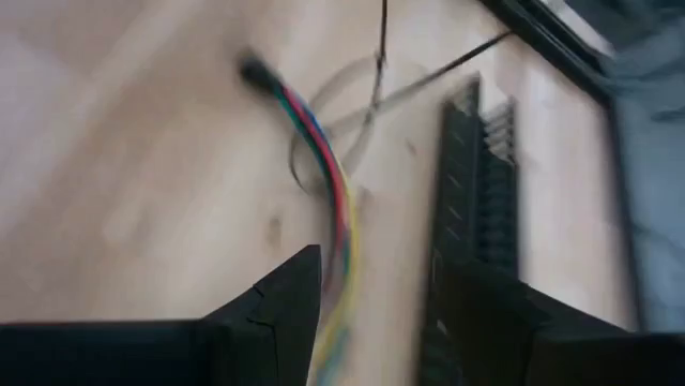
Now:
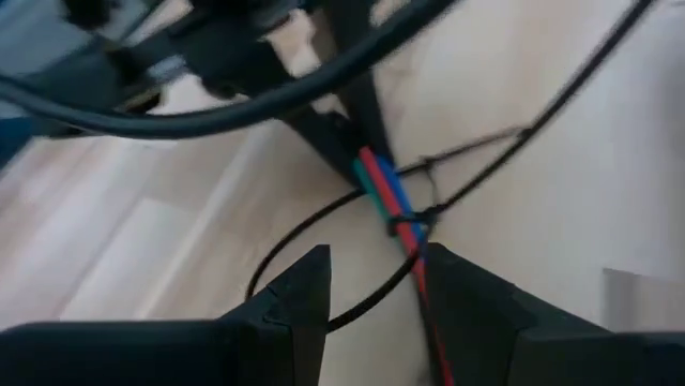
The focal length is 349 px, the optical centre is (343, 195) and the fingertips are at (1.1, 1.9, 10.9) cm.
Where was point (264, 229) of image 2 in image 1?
[159, 132]
